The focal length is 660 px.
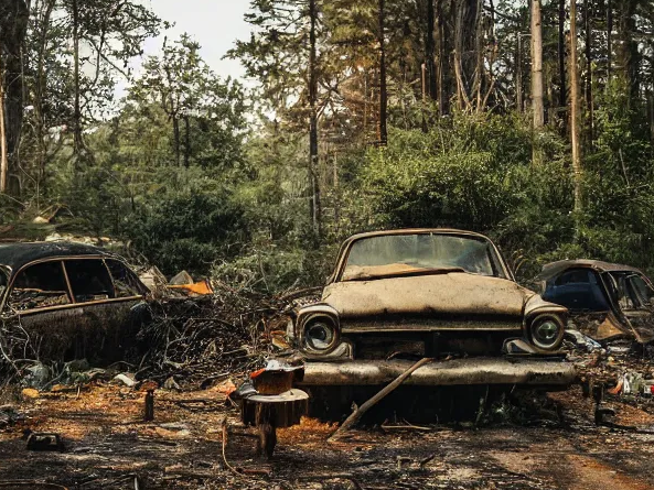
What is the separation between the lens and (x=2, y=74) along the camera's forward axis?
17373 millimetres

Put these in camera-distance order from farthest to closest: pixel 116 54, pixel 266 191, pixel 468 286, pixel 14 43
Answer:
pixel 116 54, pixel 266 191, pixel 14 43, pixel 468 286

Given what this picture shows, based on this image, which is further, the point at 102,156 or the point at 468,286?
the point at 102,156

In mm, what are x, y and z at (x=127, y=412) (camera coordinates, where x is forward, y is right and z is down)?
(5882, -1805, 1516)

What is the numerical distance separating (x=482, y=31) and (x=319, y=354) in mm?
24252

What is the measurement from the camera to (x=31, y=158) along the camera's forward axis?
2359cm

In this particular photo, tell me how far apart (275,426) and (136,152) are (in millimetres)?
26309

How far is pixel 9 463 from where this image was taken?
4.15 m

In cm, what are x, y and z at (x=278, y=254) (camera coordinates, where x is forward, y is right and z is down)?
(1580, -117, 24)

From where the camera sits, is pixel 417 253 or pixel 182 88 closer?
pixel 417 253

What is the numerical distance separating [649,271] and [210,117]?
17.6 metres

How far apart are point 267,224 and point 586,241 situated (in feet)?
27.5

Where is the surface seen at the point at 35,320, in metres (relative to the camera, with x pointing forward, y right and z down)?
(6.63, -2.97, 0.78)

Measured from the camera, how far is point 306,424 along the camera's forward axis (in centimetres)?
535

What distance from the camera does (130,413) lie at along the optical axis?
19.1ft

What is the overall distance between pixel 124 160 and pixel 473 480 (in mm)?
27900

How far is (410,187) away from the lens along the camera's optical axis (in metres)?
14.1

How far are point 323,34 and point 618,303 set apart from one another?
16.4 metres

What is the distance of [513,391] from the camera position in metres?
5.03

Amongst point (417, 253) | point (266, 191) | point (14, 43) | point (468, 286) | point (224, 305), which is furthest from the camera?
point (266, 191)

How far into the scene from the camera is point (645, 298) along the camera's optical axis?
31.4 feet

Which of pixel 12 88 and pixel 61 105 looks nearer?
pixel 12 88

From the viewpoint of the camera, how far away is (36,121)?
21.2 m
